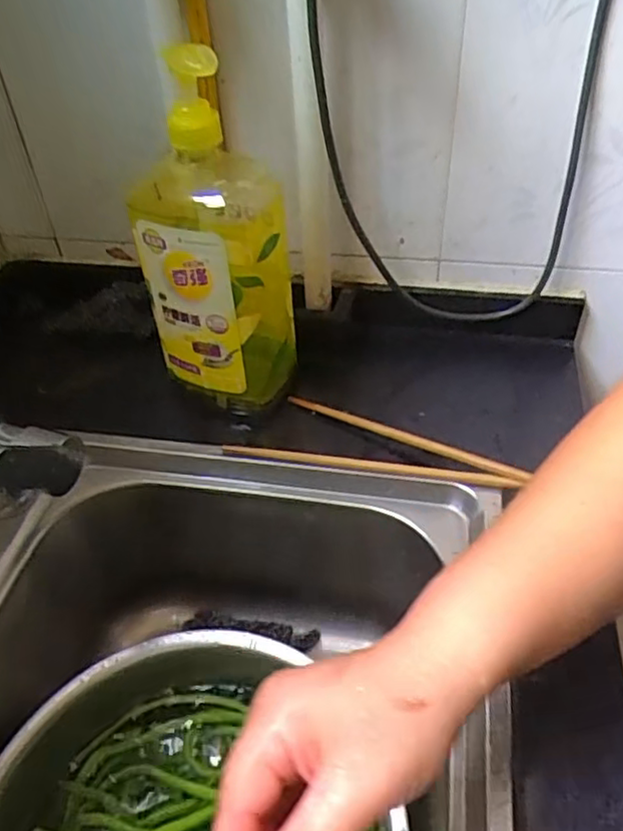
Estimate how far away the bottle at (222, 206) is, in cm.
51.1
